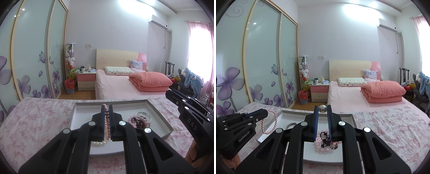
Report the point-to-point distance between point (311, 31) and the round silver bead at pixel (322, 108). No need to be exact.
Close to 241 cm.
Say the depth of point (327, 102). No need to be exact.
It's about 122 cm away.
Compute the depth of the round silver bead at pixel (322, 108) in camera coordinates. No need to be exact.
Looks like 12 cm.
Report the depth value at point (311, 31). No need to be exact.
It's 192 cm away.
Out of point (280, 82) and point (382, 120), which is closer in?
Should be point (382, 120).
